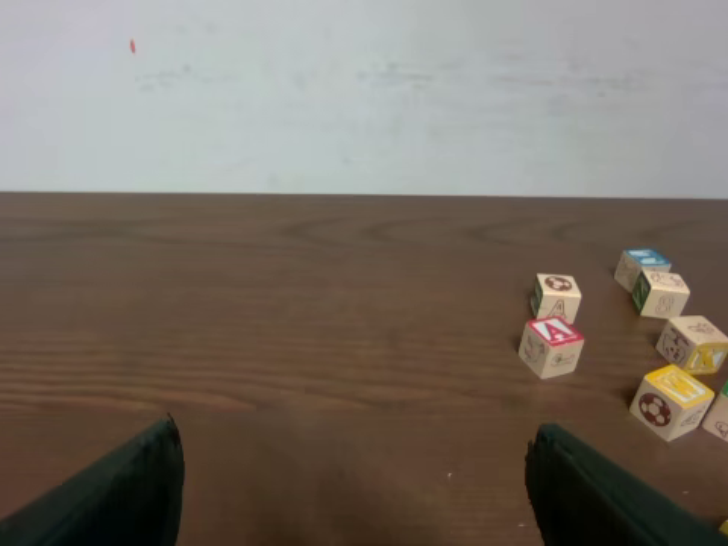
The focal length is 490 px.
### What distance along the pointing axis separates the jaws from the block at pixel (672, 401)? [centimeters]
Approx. 15.9 centimetres.

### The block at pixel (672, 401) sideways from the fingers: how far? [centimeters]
Right by 19.0 centimetres.

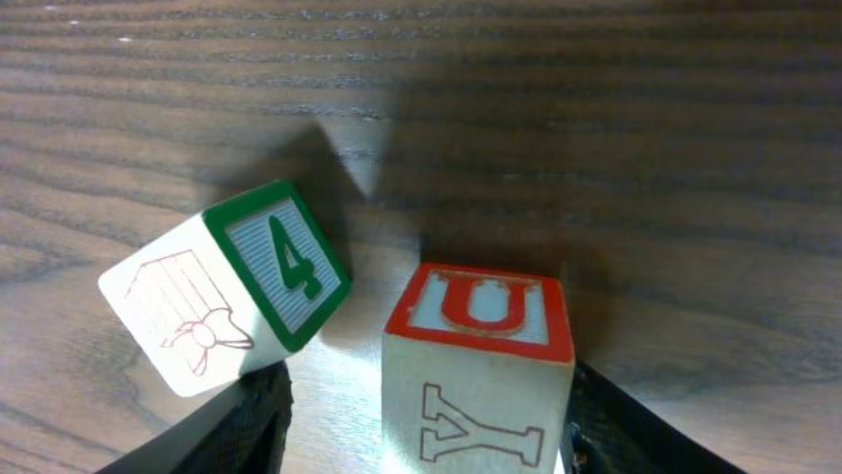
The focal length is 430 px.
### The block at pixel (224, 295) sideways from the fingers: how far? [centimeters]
Left by 3.3 centimetres.

